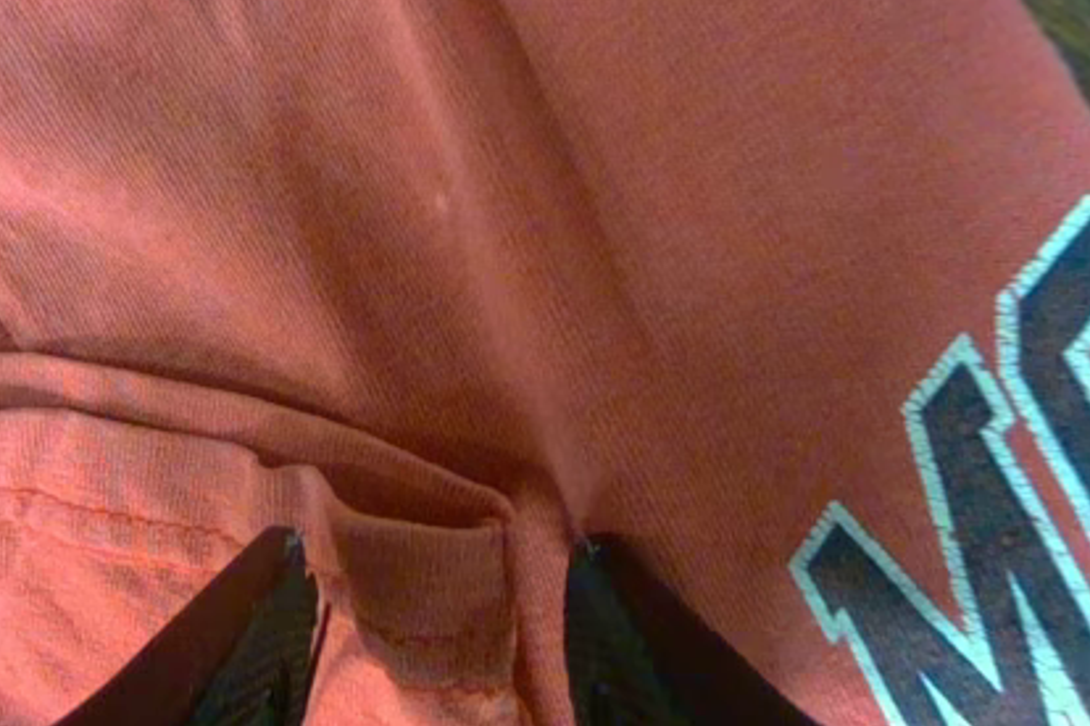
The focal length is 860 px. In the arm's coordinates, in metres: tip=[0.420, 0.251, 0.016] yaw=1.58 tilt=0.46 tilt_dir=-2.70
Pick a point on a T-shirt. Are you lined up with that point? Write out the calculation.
T-shirt: at (388, 185)
Spot straight below the gripper: (451, 540)
Gap right in the image: about -0.009 m
Gap up in the image: about 0.044 m
Image right, in the arm's axes = (cos(yaw), sin(yaw)) = (cos(1.58), sin(1.58)) = (-0.009, 1.000)
Image up, in the arm's axes = (-sin(yaw), cos(yaw)) = (-1.000, -0.009)
Move = gap right * image right + gap up * image up = -0.009 * (-0.009, 1.000) + 0.044 * (-1.000, -0.009) = (-0.044, -0.009) m
Target = tip + move = (0.420, 0.251) + (-0.044, -0.009) = (0.376, 0.242) m
Distance to move = sqrt((-0.044)^2 + (-0.009)^2) = 0.045 m
Lined up (within 0.02 m)? 0.045 >= 0.02, so no
